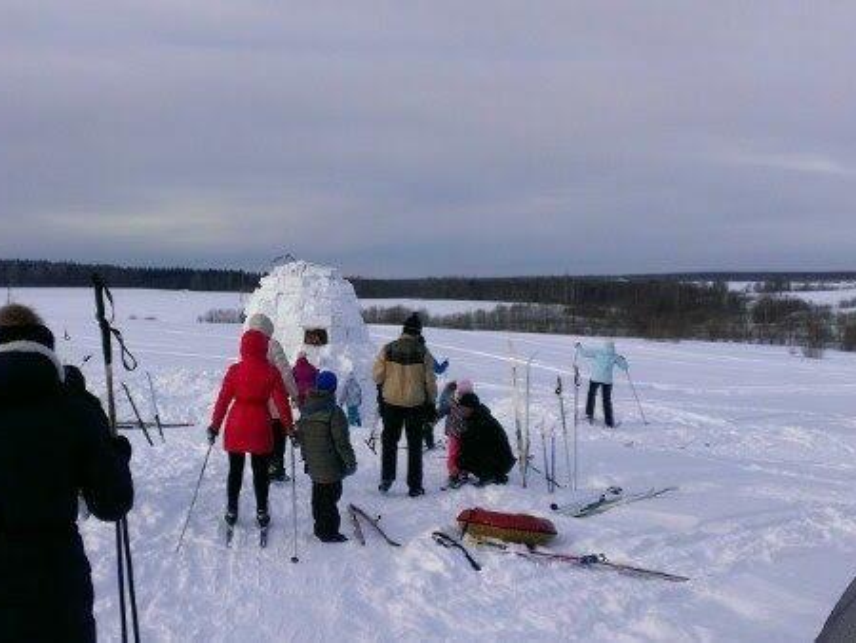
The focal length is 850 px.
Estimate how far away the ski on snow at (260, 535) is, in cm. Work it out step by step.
Edges: (224, 535), (267, 538)
Physical span ≈ 32.0 cm
Span in the image = √((267 − 224)² + (538 − 535)²) = 43 px
Distance = focal length × physical span / span in the image = 850 × 32.0 / 43 = 632.6 cm
